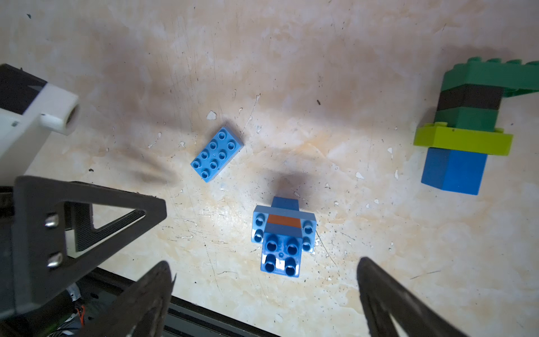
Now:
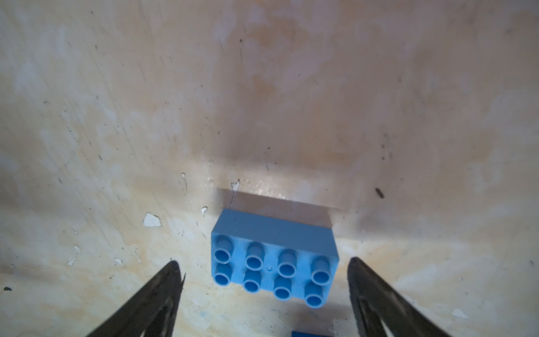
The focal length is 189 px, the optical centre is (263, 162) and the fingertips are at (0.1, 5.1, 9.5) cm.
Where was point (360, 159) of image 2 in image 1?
[310, 86]
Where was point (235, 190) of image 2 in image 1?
[257, 99]
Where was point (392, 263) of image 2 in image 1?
[325, 141]
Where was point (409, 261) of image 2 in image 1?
[333, 140]
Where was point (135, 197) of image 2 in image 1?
[207, 101]
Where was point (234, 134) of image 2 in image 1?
[261, 72]
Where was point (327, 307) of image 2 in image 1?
[295, 175]
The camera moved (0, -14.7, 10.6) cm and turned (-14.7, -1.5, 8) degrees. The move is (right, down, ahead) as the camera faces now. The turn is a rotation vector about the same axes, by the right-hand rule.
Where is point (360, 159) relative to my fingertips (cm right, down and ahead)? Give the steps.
Same point in image 1: (310, 86)
Lens distortion: small, but non-square pixels can throw off triangulation
Depth by eye ≈ 9.1 cm
Right of the camera = (x - centre x) * depth / focal length = (360 - 263) * 9.1 / 189 = 4.7 cm
Down from the camera = (y - centre y) * depth / focal length = (159 - 162) * 9.1 / 189 = -0.1 cm
Offset = (right, down, depth) - fingertips = (4.7, -0.1, 9.1) - (0.1, 5.1, 9.5) = (4.6, -5.2, -0.4) cm
Would the fingertips close on that exact spot? no
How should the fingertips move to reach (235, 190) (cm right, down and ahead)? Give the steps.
Same point in image 1: (257, 99)
Lens distortion: small
With the camera's turn undone = (257, 99) rotated by (14.7, 1.5, -8) degrees = (248, 40)
Parallax in y = 40 - 190 = -150 px
Pixels from centre = 40 - 162 = -122 px
Depth = (focal length * move down - pixels from centre * move ahead) / parallax = (189 * (-14.7) - (-122) * 10.6) / (-150) = (-2778.3 - (-1293.2)) / (-150) = -1485.1 / (-150) = 9.9 cm
Right of the camera = (x - centre x) * depth / focal length = (235 - 263) * 9.9 / 189 = -1.5 cm
Down from the camera = (y - centre y) * depth / focal length = (190 - 162) * 9.9 / 189 = 1.5 cm
Offset = (right, down, depth) - fingertips = (-1.5, 1.5, 9.9) - (0.1, 5.1, 9.5) = (-1.6, -3.6, 0.4) cm
Would the fingertips close on that exact spot? no
